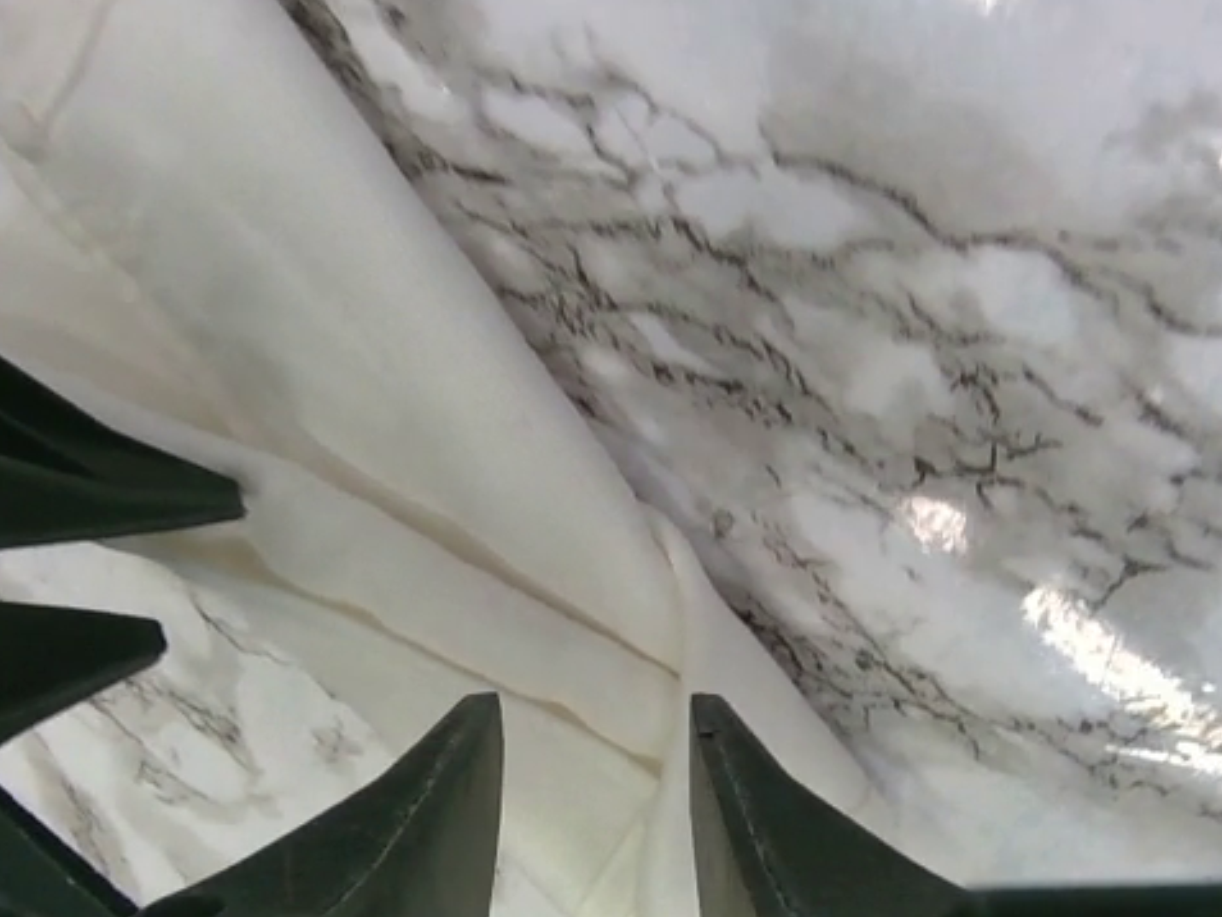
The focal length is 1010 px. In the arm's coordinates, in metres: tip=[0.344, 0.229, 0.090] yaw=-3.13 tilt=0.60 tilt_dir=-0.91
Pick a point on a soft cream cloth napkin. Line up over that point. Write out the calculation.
Soft cream cloth napkin: pixel (213, 265)
Spot straight below the gripper: (741, 547)
Error right in the picture ≈ -0.115 m
Error up in the picture ≈ 0.056 m
Picture right, in the arm's axes = (cos(yaw), sin(yaw)) = (cos(-3.13), sin(-3.13)) = (-1.000, -0.012)
Picture up, in the arm's axes = (-sin(yaw), cos(yaw)) = (0.012, -1.000)
Move = error right × picture right + error up × picture up = -0.115 × (-1.000, -0.012) + 0.056 × (0.012, -1.000) = (0.116, -0.055) m
Goal = tip + move = (0.344, 0.229) + (0.116, -0.055) = (0.460, 0.174) m
Distance to move = √(0.116² + (-0.055)²) = 0.128 m
Already lined up (within 0.02 m)? 0.128 ≥ 0.02, so no
